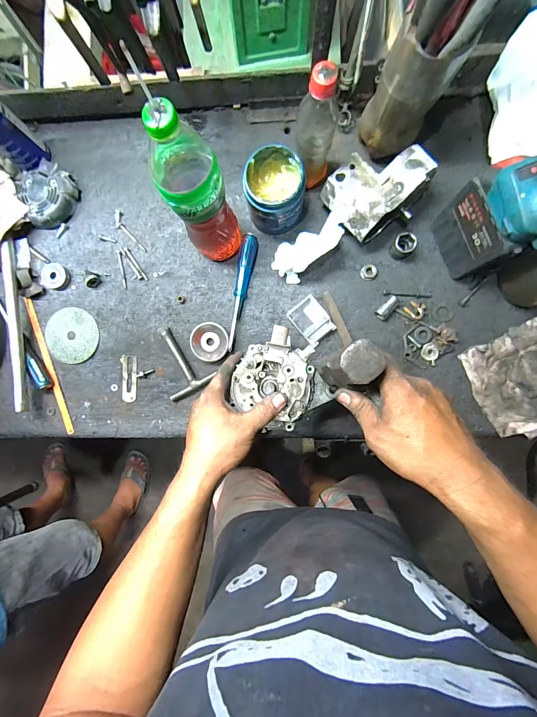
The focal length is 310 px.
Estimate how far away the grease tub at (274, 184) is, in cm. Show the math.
Opposite edges: (274, 144), (274, 236)
Actual size parallel to the image plane ≈ 14.5 cm
Size in the image = 236 - 144 = 92 px
Depth = focal length * actual size / size in the image = 310 * 14.5 / 92 = 48.9 cm
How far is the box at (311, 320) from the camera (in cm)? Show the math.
Opposite edges: (297, 304), (324, 337)
Actual size parallel to the image plane ≈ 7.2 cm
Size in the image = sqrt((324 - 297)^2 + (337 - 304)^2) = 43 px
Depth = focal length * actual size / size in the image = 310 * 7.2 / 43 = 51.9 cm
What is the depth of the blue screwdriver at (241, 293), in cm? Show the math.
Opposite edges: (253, 234), (228, 350)
Actual size parallel to the image plane ≈ 20.3 cm
Size in the image = sqrt((253 - 228)^2 + (350 - 234)^2) = 119 px
Depth = focal length * actual size / size in the image = 310 * 20.3 / 119 = 52.9 cm
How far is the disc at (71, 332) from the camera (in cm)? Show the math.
Opposite edges: (71, 306), (71, 365)
Actual size parallel to the image plane ≈ 10.7 cm
Size in the image = 365 - 306 = 59 px
Depth = focal length * actual size / size in the image = 310 * 10.7 / 59 = 56.2 cm
